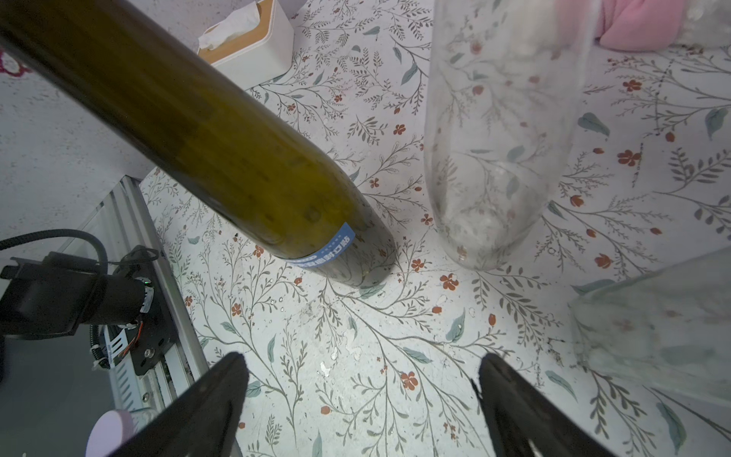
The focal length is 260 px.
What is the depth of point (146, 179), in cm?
53.1
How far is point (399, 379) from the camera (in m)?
0.25
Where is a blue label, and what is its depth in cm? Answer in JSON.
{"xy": [329, 247], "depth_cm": 16.9}
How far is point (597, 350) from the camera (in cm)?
19.2
